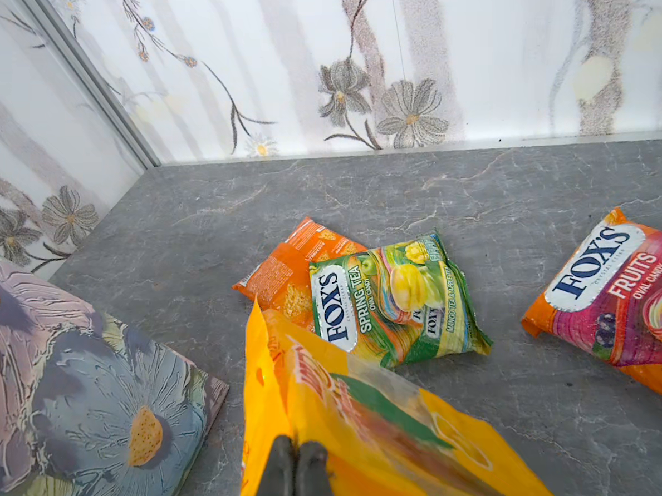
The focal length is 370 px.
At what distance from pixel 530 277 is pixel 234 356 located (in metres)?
0.306

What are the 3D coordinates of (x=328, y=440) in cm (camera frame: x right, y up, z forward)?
(-0.1, -4.8, 10.1)

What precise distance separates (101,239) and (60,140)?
0.201 m

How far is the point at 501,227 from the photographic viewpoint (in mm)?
420

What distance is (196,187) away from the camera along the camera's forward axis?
0.679m

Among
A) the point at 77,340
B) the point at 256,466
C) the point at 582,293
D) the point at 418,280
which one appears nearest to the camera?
the point at 256,466

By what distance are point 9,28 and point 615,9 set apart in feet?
2.830

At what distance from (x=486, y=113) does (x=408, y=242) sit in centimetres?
23.0

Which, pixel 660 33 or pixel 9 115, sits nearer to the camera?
pixel 660 33

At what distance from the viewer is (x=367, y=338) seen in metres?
0.341

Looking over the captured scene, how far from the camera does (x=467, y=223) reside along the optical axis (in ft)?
1.431

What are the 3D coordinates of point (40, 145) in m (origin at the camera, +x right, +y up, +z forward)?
(-0.539, 0.178, 0.646)

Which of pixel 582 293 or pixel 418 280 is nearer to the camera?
pixel 582 293

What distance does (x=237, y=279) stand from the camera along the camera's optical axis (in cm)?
48.8

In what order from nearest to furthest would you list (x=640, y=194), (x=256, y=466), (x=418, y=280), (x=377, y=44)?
1. (x=256, y=466)
2. (x=418, y=280)
3. (x=640, y=194)
4. (x=377, y=44)

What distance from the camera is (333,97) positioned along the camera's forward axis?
1.907 ft

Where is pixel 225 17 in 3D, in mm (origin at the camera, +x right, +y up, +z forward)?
(-160, 323, 547)

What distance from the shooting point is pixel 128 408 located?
24.1cm

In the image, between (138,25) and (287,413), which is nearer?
(287,413)

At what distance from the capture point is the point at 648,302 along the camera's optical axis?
0.956ft

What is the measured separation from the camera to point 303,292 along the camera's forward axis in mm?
418

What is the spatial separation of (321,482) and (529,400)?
283 millimetres

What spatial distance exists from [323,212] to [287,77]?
0.724ft
